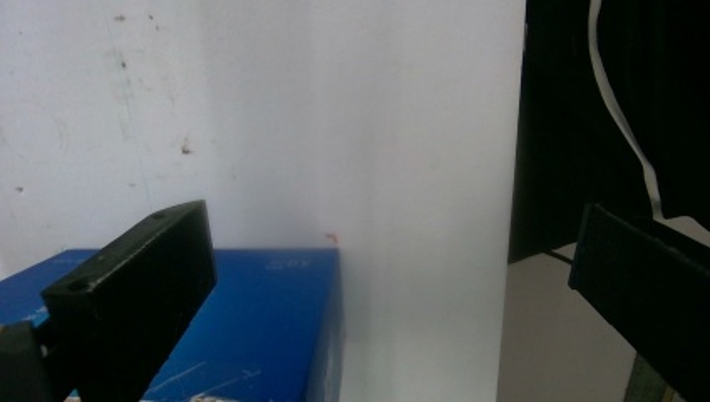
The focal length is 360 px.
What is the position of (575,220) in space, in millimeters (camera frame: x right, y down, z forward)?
(239, 21, 393)

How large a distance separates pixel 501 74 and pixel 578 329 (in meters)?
1.11

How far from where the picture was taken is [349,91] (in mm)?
270

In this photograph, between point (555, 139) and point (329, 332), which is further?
point (555, 139)

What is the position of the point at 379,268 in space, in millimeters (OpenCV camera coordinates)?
(20, 58, 311)

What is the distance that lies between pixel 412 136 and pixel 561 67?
0.637ft

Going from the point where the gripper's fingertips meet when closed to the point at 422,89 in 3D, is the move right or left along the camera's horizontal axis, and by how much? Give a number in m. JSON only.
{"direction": "right", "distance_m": 0.040}

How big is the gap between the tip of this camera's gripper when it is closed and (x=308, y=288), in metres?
0.15

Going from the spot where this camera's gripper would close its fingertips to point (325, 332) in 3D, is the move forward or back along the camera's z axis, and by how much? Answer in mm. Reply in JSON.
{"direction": "forward", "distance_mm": 111}

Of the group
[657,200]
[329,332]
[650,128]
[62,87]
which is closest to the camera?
[329,332]

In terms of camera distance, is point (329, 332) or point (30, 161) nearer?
point (329, 332)

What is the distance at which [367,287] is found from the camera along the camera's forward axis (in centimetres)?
31.7

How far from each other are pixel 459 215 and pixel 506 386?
1.13m

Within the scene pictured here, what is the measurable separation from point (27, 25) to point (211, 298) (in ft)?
0.81

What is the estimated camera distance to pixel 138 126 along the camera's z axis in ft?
0.94

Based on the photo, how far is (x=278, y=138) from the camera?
28.3 centimetres

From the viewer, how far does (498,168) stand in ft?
0.92

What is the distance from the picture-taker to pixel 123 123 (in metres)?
0.29

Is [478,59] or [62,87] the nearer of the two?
[478,59]

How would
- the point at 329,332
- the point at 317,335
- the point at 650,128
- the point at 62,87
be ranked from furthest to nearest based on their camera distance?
the point at 650,128 > the point at 62,87 > the point at 329,332 > the point at 317,335

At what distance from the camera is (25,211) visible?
1.030 ft

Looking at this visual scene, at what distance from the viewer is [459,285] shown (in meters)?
0.31

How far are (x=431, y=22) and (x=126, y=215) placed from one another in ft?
0.95

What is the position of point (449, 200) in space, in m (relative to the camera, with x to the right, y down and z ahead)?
(0.075, -0.001, 0.290)

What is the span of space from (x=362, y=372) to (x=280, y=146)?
224 mm

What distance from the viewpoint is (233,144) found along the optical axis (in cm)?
28.6

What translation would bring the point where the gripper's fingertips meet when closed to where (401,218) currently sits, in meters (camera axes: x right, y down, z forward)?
(0.028, 0.007, 0.183)
